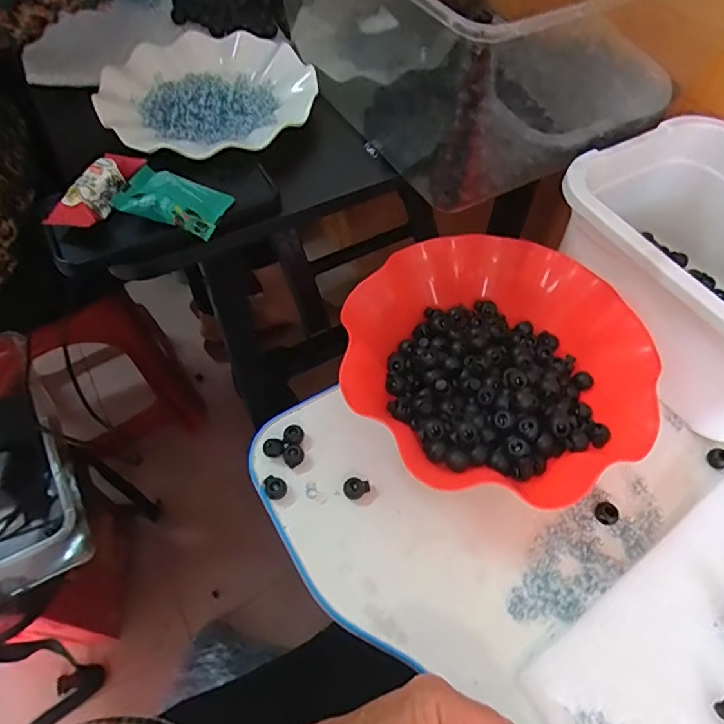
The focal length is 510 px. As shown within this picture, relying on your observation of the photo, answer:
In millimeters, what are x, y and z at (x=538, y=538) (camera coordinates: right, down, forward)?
(125, 125, 362)

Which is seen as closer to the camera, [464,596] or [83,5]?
[464,596]

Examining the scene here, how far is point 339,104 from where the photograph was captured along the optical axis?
0.447 meters

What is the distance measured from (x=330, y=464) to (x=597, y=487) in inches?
7.90

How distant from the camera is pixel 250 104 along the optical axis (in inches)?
17.61

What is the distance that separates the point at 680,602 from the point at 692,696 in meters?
0.053

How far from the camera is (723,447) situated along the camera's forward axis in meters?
0.403

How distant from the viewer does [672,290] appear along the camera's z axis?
0.349 m

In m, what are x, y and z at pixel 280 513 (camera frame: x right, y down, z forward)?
(-0.059, 0.110, 0.371)

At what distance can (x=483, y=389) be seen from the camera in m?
0.383

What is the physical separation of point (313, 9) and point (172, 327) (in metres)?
0.911

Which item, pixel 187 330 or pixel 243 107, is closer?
pixel 243 107

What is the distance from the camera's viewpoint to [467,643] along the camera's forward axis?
1.071 feet

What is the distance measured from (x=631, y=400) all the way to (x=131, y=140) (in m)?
0.426

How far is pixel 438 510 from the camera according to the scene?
1.234 feet

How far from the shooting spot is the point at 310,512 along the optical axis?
1.224 ft

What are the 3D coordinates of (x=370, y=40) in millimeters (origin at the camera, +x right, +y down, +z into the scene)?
(9, -322, 515)

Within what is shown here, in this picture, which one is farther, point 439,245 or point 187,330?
point 187,330

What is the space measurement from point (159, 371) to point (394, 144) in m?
0.716

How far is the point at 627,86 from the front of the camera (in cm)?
46.0

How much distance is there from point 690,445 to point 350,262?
0.379 meters

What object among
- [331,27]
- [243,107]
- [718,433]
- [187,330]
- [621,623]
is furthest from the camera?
[187,330]

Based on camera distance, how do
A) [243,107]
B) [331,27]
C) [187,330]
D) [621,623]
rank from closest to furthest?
1. [621,623]
2. [243,107]
3. [331,27]
4. [187,330]
